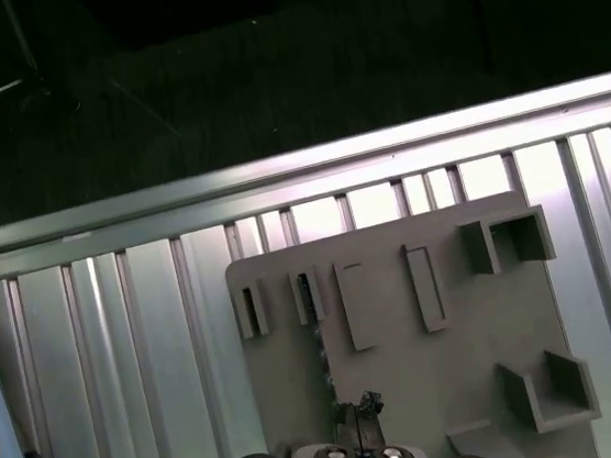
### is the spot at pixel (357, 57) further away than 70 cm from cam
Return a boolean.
true

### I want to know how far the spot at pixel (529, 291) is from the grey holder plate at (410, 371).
~9.5 cm

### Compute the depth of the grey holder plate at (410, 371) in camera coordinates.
~28.3 cm

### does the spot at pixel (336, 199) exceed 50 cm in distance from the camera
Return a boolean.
false

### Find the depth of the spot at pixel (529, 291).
~28.2 cm

